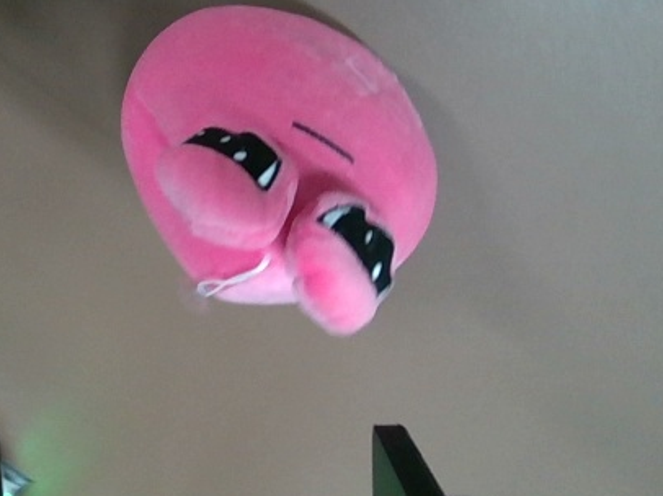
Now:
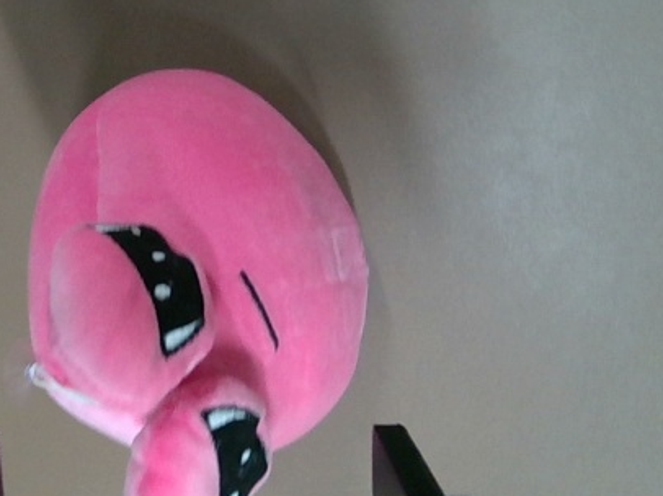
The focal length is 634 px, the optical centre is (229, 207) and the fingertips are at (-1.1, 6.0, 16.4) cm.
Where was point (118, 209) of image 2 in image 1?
[184, 133]
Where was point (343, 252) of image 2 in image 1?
[364, 70]
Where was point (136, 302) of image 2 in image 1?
[224, 166]
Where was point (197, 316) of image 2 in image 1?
[274, 159]
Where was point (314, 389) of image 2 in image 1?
[402, 178]
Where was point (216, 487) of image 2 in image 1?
[356, 261]
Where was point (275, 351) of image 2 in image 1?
[352, 164]
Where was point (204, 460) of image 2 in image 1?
[337, 247]
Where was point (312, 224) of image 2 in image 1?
[326, 62]
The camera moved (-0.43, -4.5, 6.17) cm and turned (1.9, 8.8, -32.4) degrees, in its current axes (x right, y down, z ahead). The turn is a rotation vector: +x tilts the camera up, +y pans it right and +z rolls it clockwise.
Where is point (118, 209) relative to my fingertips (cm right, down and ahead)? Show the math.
Same point in image 1: (184, 133)
Lens distortion: small
Corrected for the turn = (184, 133) rotated by (-1.9, -8.8, 32.4) degrees = (132, 112)
Shift in y = 112 - 209 = -97 px
Pixels from centre = 112 - 207 = -95 px
Depth = (focal length × move down - pixels from centre × move ahead) / shift = (634 × (-4.5) - (-95) × 6.17) / (-97) = (-2853 - (-586.15)) / (-97) = -2266.85 / (-97) = 23.4 cm
Right of the camera = (x - centre x) × depth / focal length = (118 - 229) × 23.4 / 634 = -4.1 cm
Down from the camera = (y - centre y) × depth / focal length = (209 - 207) × 23.4 / 634 = 0.1 cm
From the fingertips = (right, down, depth) - fingertips = (-4.1, 0.1, 23.4) - (-1.1, 6.0, 16.4) = (-3.0, -5.9, 7.0) cm
Would the fingertips close on that exact spot? no
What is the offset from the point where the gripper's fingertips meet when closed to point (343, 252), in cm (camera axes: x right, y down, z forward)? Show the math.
Same point in image 1: (364, 70)
Lens distortion: small
Corrected for the turn = (364, 70) rotated by (-1.9, -8.8, 32.4) degrees = (314, 158)
Shift in y = 158 - 252 = -94 px
Pixels from centre = 158 - 207 = -49 px
Depth = (focal length × move down - pixels from centre × move ahead) / shift = (634 × (-4.5) - (-49) × 6.17) / (-94) = (-2853 - (-302.33)) / (-94) = -2550.67 / (-94) = 27.1 cm
Right of the camera = (x - centre x) × depth / focal length = (343 - 229) × 27.1 / 634 = 4.9 cm
Down from the camera = (y - centre y) × depth / focal length = (252 - 207) × 27.1 / 634 = 1.9 cm
From the fingertips = (right, down, depth) - fingertips = (4.9, 1.9, 27.1) - (-1.1, 6.0, 16.4) = (6.0, -4.1, 10.7) cm
Would the fingertips close on that exact spot? no
